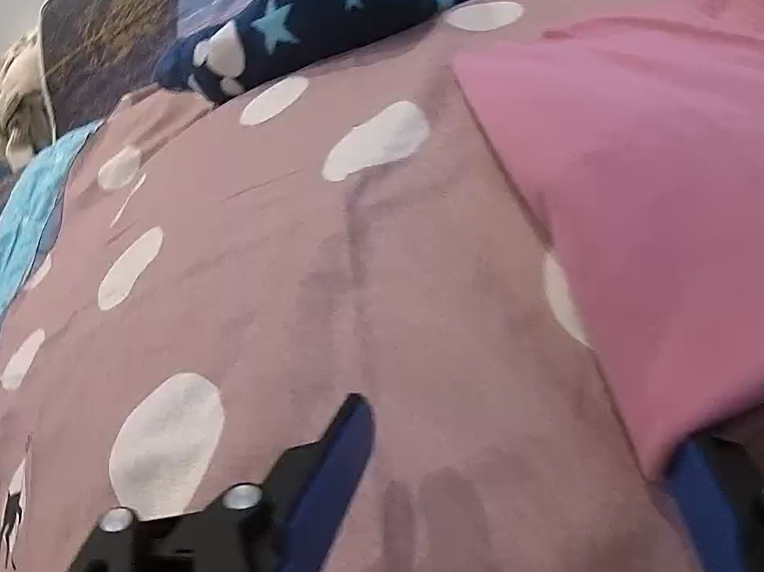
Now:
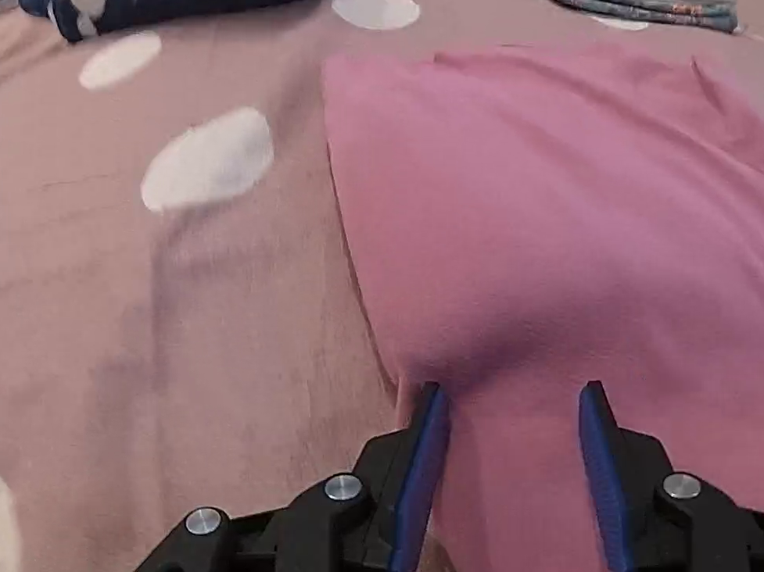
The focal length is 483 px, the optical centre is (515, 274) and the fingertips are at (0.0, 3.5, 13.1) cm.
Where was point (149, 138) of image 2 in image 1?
[322, 141]
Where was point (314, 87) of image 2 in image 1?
[450, 77]
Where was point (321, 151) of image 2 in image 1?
[467, 115]
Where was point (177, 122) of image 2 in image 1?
[343, 125]
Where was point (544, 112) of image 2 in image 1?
[637, 49]
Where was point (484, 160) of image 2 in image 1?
[594, 86]
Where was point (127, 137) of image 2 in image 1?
[301, 145]
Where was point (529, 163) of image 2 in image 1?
[629, 82]
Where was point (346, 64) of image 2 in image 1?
[474, 55]
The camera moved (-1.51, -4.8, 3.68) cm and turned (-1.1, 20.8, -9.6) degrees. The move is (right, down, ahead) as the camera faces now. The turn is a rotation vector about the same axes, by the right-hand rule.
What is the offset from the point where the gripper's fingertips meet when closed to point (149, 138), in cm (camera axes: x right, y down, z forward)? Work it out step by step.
Match in image 1: (322, 141)
Lens distortion: too large to triangulate
Depth by eye ≈ 17.7 cm
Right of the camera ≈ -17.7 cm
Down from the camera ≈ -6.6 cm
From the fingertips = (right, down, depth) - fingertips = (-17.7, -6.6, 17.7) - (0.0, 3.5, 13.1) = (-17.7, -10.1, 4.6) cm
Between the fingers? no
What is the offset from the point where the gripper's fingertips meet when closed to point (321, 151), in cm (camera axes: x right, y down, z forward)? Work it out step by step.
Match in image 1: (467, 115)
Lens distortion: significant, but it mostly cancels in the depth
Corrected for the turn = (467, 115) rotated by (1.1, -20.8, 9.6) degrees = (307, 66)
Parallax in y = 66 - 151 = -85 px
Pixels from centre = 66 - 274 = -208 px
Depth = (focal length · move down - pixels from centre · move ahead) / parallax = (483 · (-4.8) - (-208) · 3.68) / (-85) = (-2318.4 - (-765.44)) / (-85) = -1552.96 / (-85) = 18.3 cm
Right of the camera ≈ -8.0 cm
Down from the camera ≈ -5.1 cm
From the fingertips = (right, down, depth) - fingertips = (-8.0, -5.1, 18.3) - (0.0, 3.5, 13.1) = (-8.0, -8.6, 5.2) cm
Between the fingers? no
